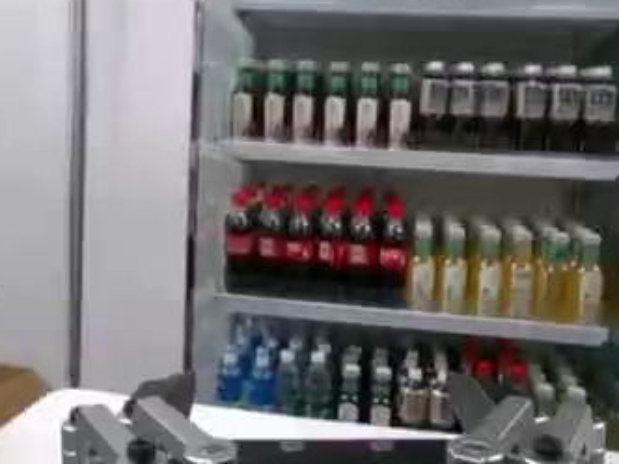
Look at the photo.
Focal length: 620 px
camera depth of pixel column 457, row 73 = 1.4m.
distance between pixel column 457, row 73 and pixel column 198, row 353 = 0.9m.
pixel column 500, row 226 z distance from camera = 1.5m.
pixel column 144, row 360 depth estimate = 2.2m.
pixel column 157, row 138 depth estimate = 2.1m.
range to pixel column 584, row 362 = 1.5m.
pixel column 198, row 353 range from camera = 1.4m.
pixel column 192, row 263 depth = 1.4m.
